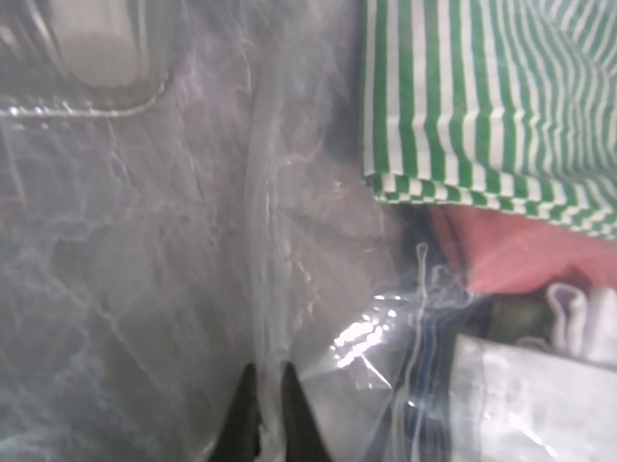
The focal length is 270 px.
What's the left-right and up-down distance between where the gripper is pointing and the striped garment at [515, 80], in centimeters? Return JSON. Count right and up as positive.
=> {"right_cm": 10.7, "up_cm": 8.8}
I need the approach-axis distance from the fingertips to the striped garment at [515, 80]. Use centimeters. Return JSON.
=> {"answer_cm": 7.1}
